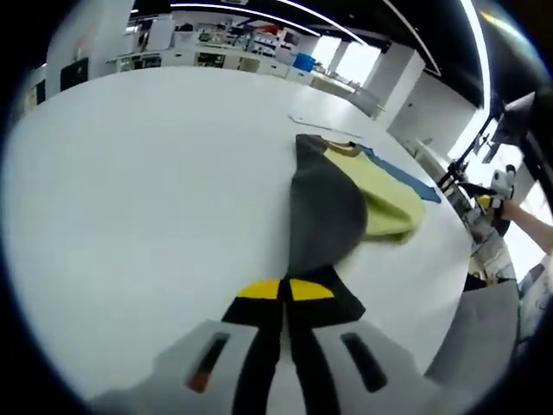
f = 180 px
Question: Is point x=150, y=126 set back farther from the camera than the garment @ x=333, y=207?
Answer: yes

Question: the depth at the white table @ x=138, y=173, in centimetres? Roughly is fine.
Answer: 18

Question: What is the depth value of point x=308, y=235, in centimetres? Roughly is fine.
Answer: 16

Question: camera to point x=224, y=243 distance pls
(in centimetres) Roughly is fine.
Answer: 18

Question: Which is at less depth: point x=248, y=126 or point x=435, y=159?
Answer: point x=248, y=126

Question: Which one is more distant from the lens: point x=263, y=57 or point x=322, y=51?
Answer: point x=322, y=51

